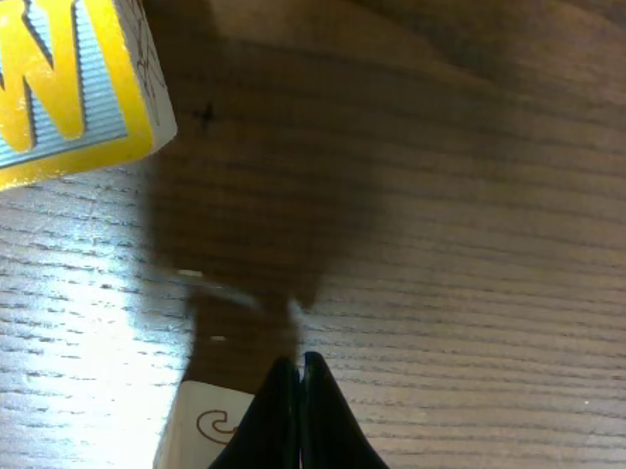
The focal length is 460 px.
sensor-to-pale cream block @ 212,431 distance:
4.0in
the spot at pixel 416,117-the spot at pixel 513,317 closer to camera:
The spot at pixel 416,117
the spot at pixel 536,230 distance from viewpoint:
4.6in
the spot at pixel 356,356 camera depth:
4.6in
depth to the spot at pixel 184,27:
3.5in
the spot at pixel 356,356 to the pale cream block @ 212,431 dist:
1.6in
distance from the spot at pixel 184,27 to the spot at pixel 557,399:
5.4in
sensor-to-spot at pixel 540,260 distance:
4.7in
